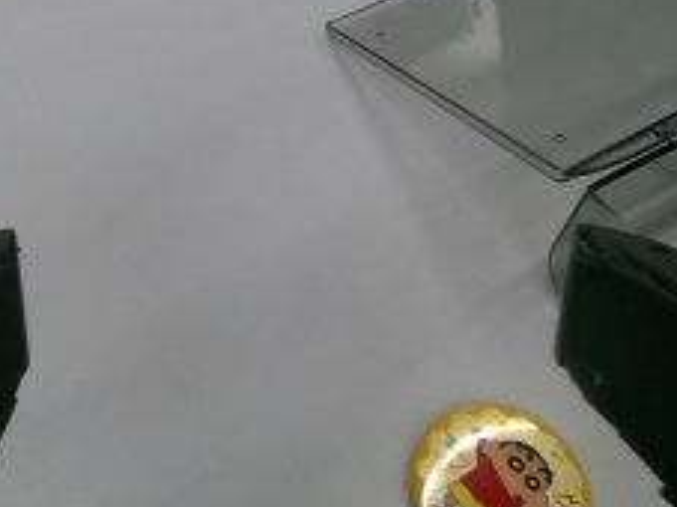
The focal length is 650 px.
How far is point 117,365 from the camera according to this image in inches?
7.47

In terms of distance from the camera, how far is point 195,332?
0.196 meters

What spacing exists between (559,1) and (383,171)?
113 millimetres

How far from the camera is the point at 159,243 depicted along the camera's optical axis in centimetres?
21.1

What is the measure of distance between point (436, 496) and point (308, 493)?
0.108ft

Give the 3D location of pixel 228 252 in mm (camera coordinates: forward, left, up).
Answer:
(211, 37, 0)

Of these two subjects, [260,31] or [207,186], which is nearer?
[207,186]

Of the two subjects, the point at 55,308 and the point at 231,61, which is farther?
the point at 231,61

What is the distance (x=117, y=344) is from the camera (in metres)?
0.193

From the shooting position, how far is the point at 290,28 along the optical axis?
263 millimetres

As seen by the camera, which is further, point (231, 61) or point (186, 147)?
point (231, 61)

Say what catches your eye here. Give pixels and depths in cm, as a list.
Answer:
- badge (496, 487): 17.7 cm

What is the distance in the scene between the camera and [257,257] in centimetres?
21.0

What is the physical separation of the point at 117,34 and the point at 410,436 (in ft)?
0.636

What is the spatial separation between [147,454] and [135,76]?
14.7 centimetres

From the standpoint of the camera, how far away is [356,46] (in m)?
0.257

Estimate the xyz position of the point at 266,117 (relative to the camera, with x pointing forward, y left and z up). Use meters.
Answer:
(0.239, 0.027, 0.051)

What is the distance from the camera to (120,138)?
231 mm
